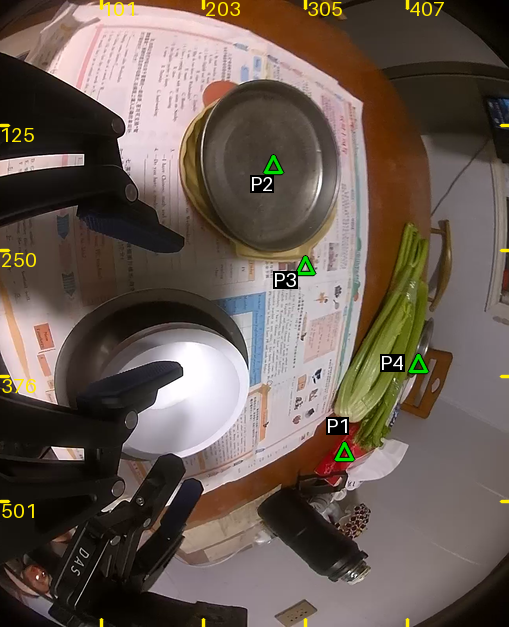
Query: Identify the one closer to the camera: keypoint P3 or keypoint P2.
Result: keypoint P2
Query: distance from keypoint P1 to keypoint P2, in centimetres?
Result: 55.9
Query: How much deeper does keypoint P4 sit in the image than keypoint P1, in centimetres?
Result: 8.7
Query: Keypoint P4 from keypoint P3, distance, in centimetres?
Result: 54.9
